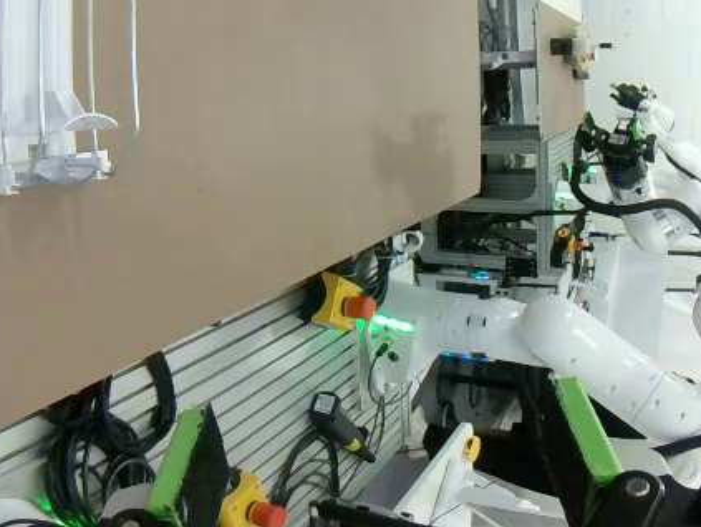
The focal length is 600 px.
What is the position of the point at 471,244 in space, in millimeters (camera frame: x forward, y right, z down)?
(3297, 677, -105)

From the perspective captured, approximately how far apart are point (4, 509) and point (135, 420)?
20.7cm

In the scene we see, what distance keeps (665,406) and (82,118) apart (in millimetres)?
882

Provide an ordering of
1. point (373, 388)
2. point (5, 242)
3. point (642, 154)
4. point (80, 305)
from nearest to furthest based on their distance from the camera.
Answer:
point (5, 242) < point (80, 305) < point (642, 154) < point (373, 388)

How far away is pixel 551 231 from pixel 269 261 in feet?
8.420

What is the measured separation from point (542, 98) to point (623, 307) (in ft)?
3.932

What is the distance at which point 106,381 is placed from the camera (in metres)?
0.562

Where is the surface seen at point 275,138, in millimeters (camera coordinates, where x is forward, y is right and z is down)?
(612, -78, -130)

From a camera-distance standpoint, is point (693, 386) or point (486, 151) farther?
point (486, 151)

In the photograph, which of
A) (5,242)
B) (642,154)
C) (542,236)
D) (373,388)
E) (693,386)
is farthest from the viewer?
(542,236)

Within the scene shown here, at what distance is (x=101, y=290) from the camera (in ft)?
1.436

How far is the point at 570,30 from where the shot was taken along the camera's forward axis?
3154mm

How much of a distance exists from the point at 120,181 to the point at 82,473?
0.313 metres

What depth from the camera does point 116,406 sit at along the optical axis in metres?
0.625

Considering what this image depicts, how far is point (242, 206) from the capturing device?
1.888 feet

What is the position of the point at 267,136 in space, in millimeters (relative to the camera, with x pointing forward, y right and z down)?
(598, -85, -129)

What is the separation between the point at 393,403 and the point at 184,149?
34.45 inches

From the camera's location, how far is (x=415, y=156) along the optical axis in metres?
0.918

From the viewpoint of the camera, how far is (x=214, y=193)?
54.1 centimetres

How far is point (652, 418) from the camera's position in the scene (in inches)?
33.13

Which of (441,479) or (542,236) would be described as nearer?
(441,479)

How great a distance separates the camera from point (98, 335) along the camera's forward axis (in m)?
0.438
